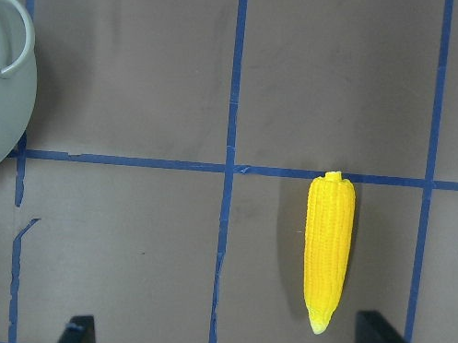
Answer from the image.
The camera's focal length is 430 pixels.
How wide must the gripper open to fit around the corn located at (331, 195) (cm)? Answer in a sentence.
A grasp on the corn located at (331, 195) requires a jaw opening of about 4.5 centimeters.
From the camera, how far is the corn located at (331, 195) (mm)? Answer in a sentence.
The corn located at (331, 195) is at a depth of 457 millimeters.
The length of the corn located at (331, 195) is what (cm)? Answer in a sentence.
The object referred to as the corn located at (331, 195) is roughly 18.5 centimeters long.
